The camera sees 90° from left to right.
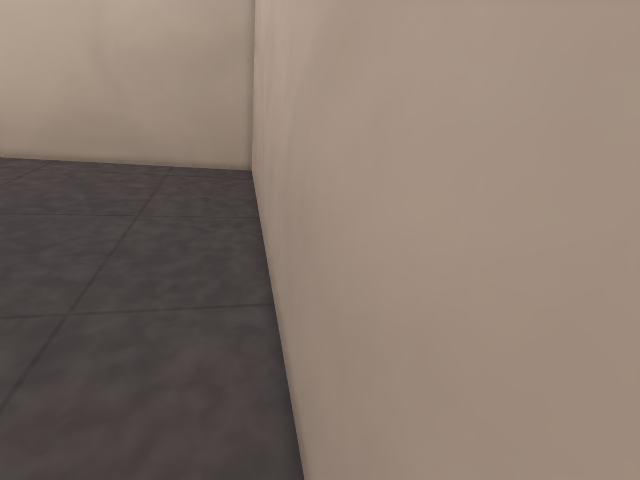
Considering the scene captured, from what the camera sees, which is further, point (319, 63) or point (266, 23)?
point (266, 23)

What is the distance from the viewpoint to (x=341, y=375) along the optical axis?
23.1 cm

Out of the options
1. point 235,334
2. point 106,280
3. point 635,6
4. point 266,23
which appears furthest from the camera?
point 266,23

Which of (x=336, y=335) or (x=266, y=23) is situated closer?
(x=336, y=335)

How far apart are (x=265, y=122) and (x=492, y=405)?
83.2cm

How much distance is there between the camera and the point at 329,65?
260mm

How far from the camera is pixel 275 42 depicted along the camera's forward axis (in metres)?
0.616

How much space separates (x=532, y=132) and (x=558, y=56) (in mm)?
17

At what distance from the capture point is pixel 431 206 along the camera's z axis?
124 millimetres

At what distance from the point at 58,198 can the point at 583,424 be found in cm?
126.6

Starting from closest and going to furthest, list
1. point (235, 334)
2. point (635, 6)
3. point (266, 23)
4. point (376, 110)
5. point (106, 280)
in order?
point (635, 6), point (376, 110), point (235, 334), point (106, 280), point (266, 23)

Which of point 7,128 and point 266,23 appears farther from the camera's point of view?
point 7,128

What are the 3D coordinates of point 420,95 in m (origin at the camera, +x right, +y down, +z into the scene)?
(0.041, -0.059, 0.132)

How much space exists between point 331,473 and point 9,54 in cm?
169.0

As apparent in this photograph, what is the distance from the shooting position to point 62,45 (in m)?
1.188

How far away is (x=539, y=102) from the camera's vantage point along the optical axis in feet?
0.263

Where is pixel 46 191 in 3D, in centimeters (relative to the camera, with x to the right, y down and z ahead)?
(-87.2, -15.5, 102.4)

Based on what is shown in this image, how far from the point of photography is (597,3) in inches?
2.65

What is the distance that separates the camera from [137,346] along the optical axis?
499 mm

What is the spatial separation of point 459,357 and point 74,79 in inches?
64.72

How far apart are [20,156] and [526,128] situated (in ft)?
5.888

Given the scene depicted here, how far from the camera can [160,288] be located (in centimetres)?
63.7

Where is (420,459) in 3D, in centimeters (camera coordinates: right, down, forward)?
(4.1, 9.0, 13.2)
